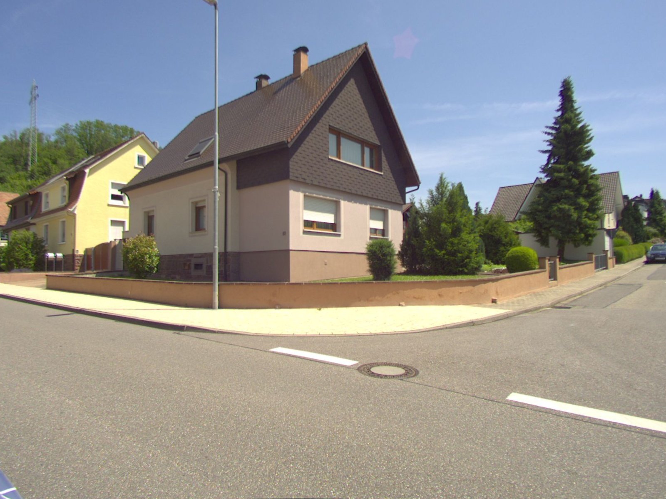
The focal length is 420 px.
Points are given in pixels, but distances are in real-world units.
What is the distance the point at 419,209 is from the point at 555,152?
17.6 m

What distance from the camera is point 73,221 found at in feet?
85.9

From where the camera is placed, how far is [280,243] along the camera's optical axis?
1461 cm

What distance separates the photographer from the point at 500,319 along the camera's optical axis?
956cm

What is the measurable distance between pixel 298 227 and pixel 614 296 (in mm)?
11348

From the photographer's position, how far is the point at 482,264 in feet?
56.3

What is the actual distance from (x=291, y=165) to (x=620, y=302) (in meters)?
11.2

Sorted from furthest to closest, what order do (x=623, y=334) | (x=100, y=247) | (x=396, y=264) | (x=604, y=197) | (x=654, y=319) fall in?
1. (x=604, y=197)
2. (x=100, y=247)
3. (x=396, y=264)
4. (x=654, y=319)
5. (x=623, y=334)

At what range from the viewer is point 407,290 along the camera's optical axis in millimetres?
11009

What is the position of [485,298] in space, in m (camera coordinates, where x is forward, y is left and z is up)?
(12.14, -4.31, -1.35)

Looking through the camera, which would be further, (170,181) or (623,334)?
(170,181)

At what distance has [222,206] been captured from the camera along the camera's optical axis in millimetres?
16142

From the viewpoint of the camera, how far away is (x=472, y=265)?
54.8 ft

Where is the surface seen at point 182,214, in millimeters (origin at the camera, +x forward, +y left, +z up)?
(17921, 6660, 1507)

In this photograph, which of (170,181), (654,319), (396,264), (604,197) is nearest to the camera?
(654,319)

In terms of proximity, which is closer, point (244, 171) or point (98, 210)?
point (244, 171)

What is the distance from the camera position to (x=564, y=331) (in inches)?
321

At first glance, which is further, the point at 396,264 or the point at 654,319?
the point at 396,264

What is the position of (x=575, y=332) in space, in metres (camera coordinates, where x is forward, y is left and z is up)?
(8.05, -4.46, -1.50)

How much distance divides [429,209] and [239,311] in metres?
9.69

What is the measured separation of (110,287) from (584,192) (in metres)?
29.7

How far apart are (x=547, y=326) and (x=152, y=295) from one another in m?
10.6

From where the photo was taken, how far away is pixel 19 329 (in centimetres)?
849
